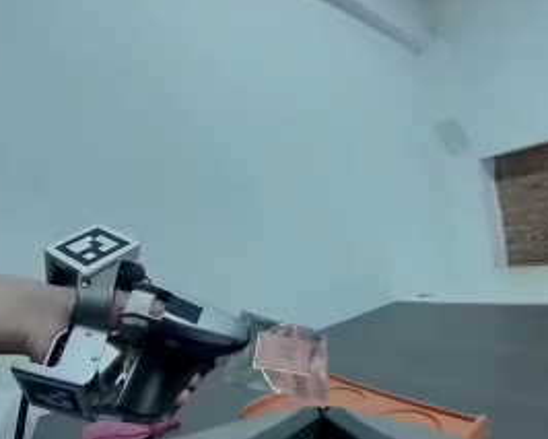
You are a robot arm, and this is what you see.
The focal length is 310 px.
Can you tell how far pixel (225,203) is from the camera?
Roughly 0.84 m from the viewpoint.
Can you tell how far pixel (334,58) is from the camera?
Roughly 1.20 m from the viewpoint.
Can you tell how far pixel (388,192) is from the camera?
Roughly 1.22 m from the viewpoint.
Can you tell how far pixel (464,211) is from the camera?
Roughly 1.51 m from the viewpoint.
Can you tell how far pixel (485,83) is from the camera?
Roughly 1.46 m from the viewpoint.
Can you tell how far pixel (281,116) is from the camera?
Roughly 1.00 m from the viewpoint.
